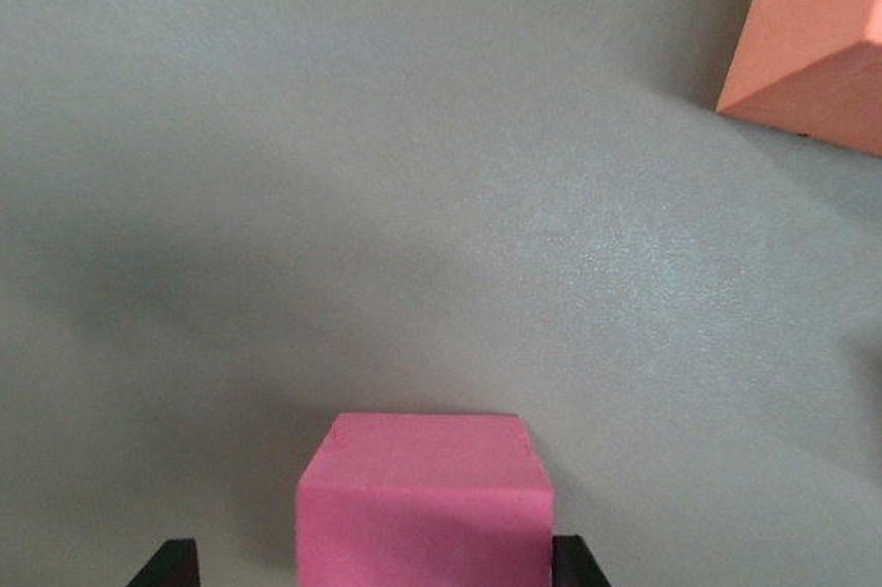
Query: If you guide a person sharing the camera's view toward the pink-red block near <820, 62> by clock directions, with 12 straight ahead, is it closer to 9 o'clock or 3 o'clock?
Result: 3 o'clock
Query: After rotating the image 180 degrees, would the pink-red block near <820, 62> be shown higher than the pink block near <423, 525>?
Result: no
Query: If the wrist camera were remounted upside down, on which side of the gripper would the pink-red block near <820, 62> show up in its photos, left or right?
Result: left
